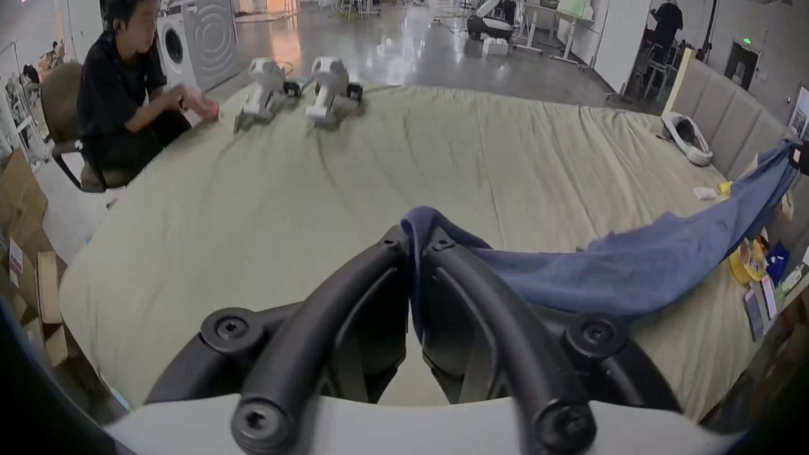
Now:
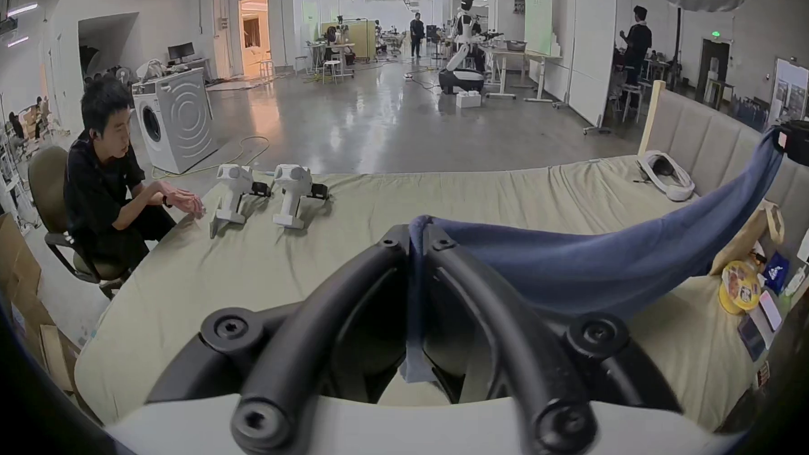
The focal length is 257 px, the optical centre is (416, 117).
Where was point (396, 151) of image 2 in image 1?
[420, 85]
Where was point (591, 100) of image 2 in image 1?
[617, 69]
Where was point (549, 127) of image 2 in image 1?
[573, 86]
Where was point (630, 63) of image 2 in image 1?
[659, 42]
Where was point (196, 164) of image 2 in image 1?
[217, 85]
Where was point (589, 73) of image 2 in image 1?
[618, 41]
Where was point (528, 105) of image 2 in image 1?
[554, 62]
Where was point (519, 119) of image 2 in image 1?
[543, 74]
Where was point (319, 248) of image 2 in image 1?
[352, 142]
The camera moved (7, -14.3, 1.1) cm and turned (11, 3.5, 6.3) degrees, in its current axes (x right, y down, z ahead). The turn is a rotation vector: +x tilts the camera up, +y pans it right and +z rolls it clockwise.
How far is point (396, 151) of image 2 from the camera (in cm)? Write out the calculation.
Same point in image 1: (420, 85)
Lens distortion: small
Corrected for the turn = (420, 85) rotated by (-11, -3.5, -6.3) degrees = (403, 135)
Disparity in y = 135 - 151 = -16 px
Pixels from centre = 135 - 117 = 18 px
Depth = (focal length · move down - pixels from centre · move ahead) / disparity = (257 · (-14.3) - 18 · 1.1) / (-16) = (-3675.1 - 19.8) / (-16) = -3694.9 / (-16) = 230.9 cm
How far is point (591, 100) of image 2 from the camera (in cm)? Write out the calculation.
Same point in image 1: (617, 69)
Lens distortion: too large to triangulate
Estimated depth ≈ 260.7 cm
